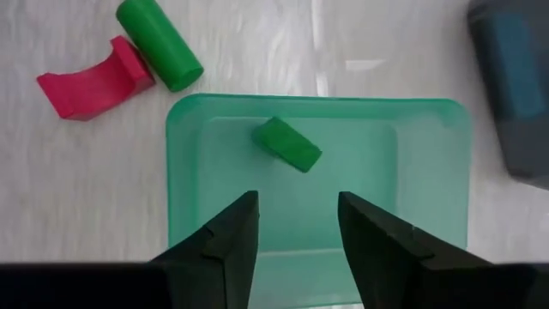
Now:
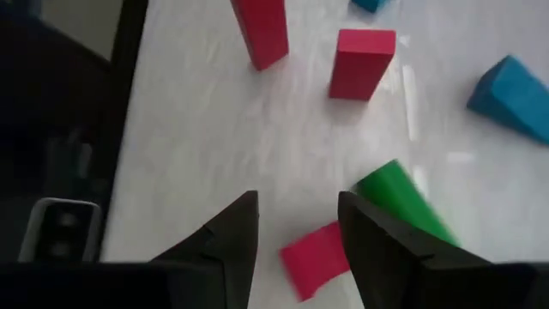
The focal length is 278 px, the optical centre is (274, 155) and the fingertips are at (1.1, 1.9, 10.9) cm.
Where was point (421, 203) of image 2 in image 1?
[177, 36]
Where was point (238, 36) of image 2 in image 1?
out of view
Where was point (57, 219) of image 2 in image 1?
out of view
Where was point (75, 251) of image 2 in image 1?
out of view
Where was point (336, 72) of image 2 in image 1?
out of view
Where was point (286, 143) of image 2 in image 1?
out of view
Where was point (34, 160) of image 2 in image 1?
out of view
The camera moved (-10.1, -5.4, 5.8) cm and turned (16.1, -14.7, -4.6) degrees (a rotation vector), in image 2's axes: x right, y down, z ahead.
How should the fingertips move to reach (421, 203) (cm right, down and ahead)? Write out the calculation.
In image 1: (177, 36)
Lens distortion: small
Corrected for the turn = (177, 36) rotated by (-16.1, 14.7, 4.6) degrees = (262, 120)
Parallax in x = 262 - 421 = -159 px
Pixels from centre = 262 - 274 = -12 px
Depth = (focal length × move right - pixels from centre × move ahead) / parallax = (278 × (-10.1) - (-12) × 5.8) / (-159) = (-2807.8 - (-69.6)) / (-159) = -2738.2 / (-159) = 17.2 cm
Right of the camera = (x - centre x) × depth / focal length = (421 - 274) × 17.2 / 278 = 9.1 cm
Down from the camera = (y - centre y) × depth / focal length = (203 - 155) × 17.2 / 278 = 3.0 cm
Offset = (right, down, depth) - fingertips = (9.1, 3.0, 17.2) - (1.1, 1.9, 10.9) = (8.0, 1.1, 6.3) cm
Is that point where the fingertips would close? no
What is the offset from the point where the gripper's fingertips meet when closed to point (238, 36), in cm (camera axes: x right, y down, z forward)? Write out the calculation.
In image 1: out of view, so can't triangulate
Depth by eye ≈ 23.3 cm
Right of the camera = (x - centre x) × depth / focal length = (238 - 274) × 23.3 / 278 = -3.0 cm
Down from the camera = (y - centre y) × depth / focal length = (36 - 155) × 23.3 / 278 = -10.0 cm
Offset = (right, down, depth) - fingertips = (-3.0, -10.0, 23.3) - (1.1, 1.9, 10.9) = (-4.1, -11.9, 12.4) cm
Is that point where the fingertips would close? no
